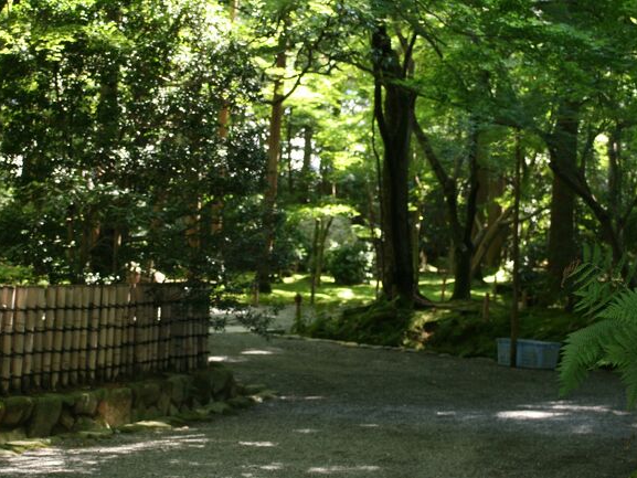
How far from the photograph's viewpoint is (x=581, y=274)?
5.19m

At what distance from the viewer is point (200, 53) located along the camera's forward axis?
1196cm

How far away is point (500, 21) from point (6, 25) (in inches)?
242

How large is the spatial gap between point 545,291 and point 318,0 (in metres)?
11.1

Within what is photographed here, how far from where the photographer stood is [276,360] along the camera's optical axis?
1769 centimetres

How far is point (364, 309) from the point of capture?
22282 millimetres

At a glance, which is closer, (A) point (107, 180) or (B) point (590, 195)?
(A) point (107, 180)

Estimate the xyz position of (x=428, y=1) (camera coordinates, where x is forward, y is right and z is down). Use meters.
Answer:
(12.48, 1.53, -3.29)

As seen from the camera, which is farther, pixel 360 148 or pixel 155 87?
pixel 360 148

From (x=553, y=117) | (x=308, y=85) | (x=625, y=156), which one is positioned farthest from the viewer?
(x=308, y=85)

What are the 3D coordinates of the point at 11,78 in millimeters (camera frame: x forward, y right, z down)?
(11451, -3906, -2037)

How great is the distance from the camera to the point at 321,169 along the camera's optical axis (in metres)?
36.3

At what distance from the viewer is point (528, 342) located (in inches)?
693

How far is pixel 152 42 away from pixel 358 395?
6.04m

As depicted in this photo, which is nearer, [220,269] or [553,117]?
[220,269]

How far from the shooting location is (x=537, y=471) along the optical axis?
327 inches

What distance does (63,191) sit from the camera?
10.6m

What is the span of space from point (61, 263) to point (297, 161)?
2755 cm

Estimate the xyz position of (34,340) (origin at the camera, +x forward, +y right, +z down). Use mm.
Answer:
(9467, -2985, 1069)

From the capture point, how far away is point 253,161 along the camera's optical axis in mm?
12070

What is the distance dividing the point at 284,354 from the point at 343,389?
4325 millimetres

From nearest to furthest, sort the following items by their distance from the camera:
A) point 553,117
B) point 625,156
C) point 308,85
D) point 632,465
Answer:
point 632,465
point 553,117
point 625,156
point 308,85

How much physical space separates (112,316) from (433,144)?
1459 centimetres
